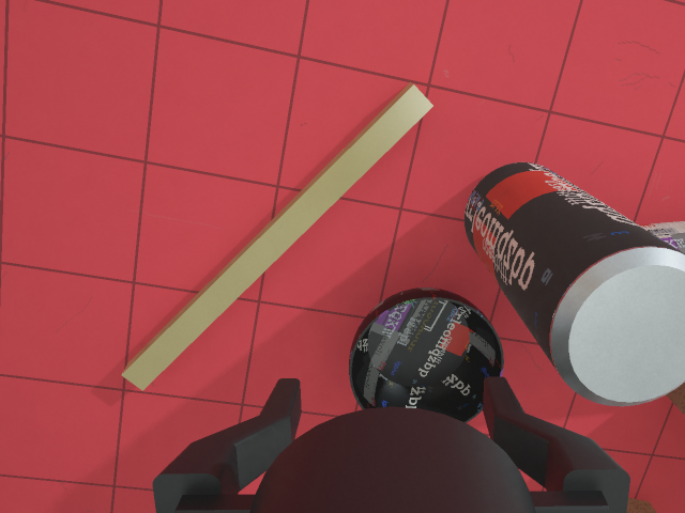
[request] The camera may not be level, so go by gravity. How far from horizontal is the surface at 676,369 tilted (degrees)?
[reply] 0°
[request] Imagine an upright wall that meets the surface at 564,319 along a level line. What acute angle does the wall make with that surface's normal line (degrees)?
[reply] 45°
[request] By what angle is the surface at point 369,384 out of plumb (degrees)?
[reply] 26°
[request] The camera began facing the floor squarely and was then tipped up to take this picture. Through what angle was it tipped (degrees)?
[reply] 19°
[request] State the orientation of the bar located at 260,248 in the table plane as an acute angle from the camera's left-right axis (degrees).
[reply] 45°
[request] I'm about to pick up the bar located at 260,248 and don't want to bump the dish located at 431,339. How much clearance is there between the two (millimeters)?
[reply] 48 millimetres
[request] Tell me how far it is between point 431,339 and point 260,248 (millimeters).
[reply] 98 millimetres
